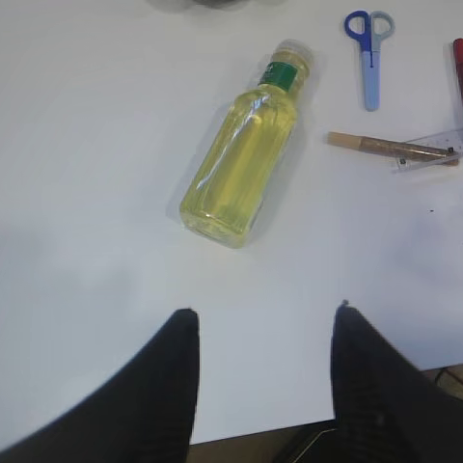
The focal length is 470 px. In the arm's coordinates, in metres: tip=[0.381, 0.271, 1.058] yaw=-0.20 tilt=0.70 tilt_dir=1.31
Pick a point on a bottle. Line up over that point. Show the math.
Bottle: pixel (222, 202)
Spot straight below the gripper: (243, 369)
Error right in the image: about -0.021 m
Error up in the image: about 0.127 m
Image right, in the arm's axes = (cos(yaw), sin(yaw)) = (cos(-0.20), sin(-0.20)) = (0.980, -0.199)
Image up, in the arm's axes = (-sin(yaw), cos(yaw)) = (0.199, 0.980)
Move = error right * image right + error up * image up = -0.021 * (0.980, -0.199) + 0.127 * (0.199, 0.980) = (0.005, 0.129) m
Target = tip + move = (0.381, 0.271) + (0.005, 0.129) = (0.386, 0.400) m
Length of the move = sqrt(0.005^2 + 0.129^2) = 0.129 m
Lined up to begin with (within 0.02 m)? 0.129 >= 0.02, so no
